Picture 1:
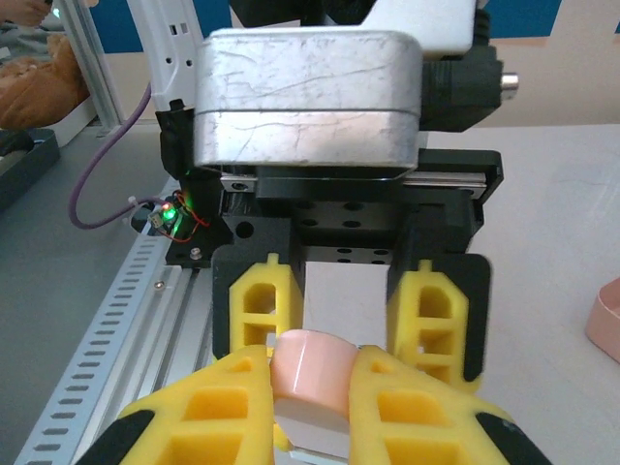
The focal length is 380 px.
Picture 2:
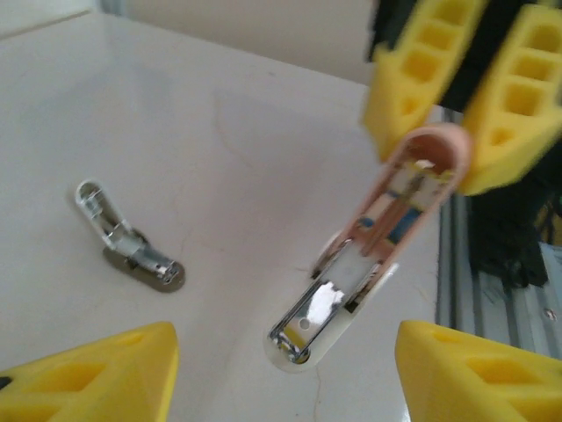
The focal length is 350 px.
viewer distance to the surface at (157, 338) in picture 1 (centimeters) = 33.8
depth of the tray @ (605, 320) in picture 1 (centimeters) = 30.0
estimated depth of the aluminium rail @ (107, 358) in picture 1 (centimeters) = 32.3
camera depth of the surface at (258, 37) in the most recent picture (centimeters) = 68.1
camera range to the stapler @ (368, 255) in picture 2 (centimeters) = 13.6
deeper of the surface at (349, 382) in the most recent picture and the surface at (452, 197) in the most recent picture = surface at (452, 197) in the most recent picture
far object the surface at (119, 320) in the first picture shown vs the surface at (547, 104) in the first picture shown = surface at (547, 104) in the first picture shown
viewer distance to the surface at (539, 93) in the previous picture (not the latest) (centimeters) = 70.0
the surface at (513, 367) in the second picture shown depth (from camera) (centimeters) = 6.9
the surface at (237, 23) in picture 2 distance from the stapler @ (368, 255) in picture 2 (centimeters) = 67.9
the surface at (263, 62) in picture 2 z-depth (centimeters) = 62.5
